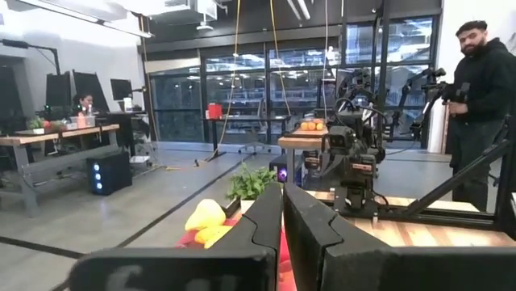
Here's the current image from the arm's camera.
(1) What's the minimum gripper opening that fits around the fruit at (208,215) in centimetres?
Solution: 7.7 cm
